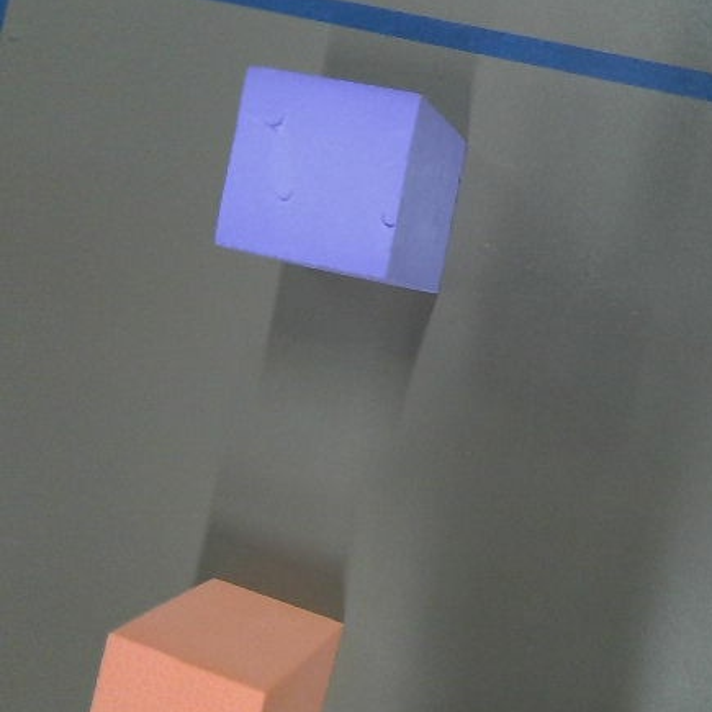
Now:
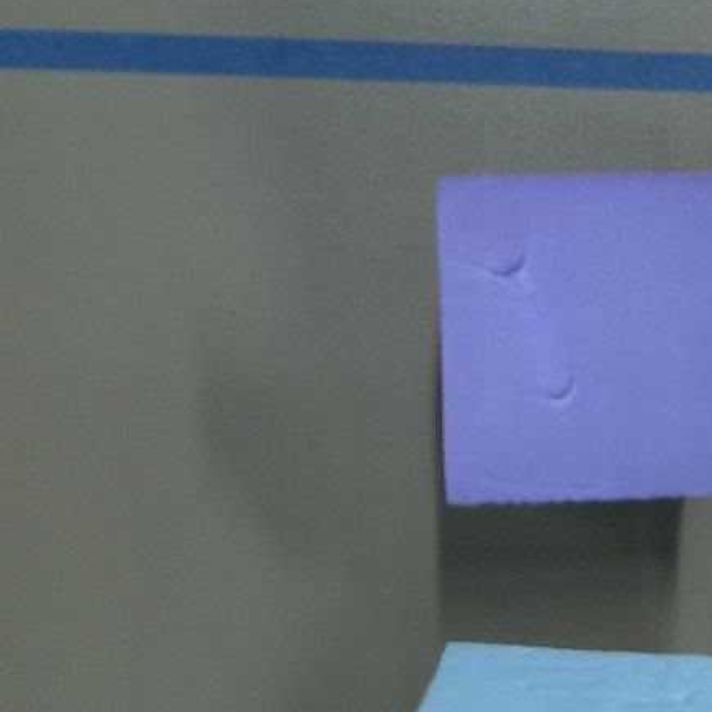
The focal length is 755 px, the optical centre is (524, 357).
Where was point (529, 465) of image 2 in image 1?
[260, 232]
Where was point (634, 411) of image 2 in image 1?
[320, 215]
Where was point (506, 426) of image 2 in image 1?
[253, 208]
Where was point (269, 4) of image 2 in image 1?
out of view
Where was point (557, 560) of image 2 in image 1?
[341, 342]
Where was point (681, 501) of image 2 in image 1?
[426, 324]
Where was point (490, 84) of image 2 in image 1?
[367, 30]
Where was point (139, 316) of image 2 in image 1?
[140, 137]
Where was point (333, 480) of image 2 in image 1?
[222, 259]
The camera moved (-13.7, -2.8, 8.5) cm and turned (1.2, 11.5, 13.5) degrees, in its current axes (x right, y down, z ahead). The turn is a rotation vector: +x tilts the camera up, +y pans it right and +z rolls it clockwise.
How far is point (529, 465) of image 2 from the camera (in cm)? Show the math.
Match in image 1: (260, 232)
Lens distortion: small
Corrected for the turn = (260, 232) rotated by (-1.2, -11.5, -13.5) degrees = (53, 327)
Shift in x = 53 - 529 = -476 px
Pixels from centre = 53 - 524 = -471 px
Depth = (focal length * move right - pixels from centre * move ahead) / shift = (755 * (-13.7) - (-471) * 8.5) / (-476) = (-10343.5 - (-4003.5)) / (-476) = -6340 / (-476) = 13.3 cm
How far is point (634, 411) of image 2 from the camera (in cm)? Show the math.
Match in image 1: (320, 215)
Lens distortion: small
Corrected for the turn = (320, 215) rotated by (-1.2, -11.5, -13.5) degrees = (119, 294)
Shift in x = 119 - 634 = -515 px
Pixels from centre = 119 - 524 = -405 px
Depth = (focal length * move right - pixels from centre * move ahead) / shift = (755 * (-13.7) - (-405) * 8.5) / (-515) = (-10343.5 - (-3442.5)) / (-515) = -6901 / (-515) = 13.4 cm
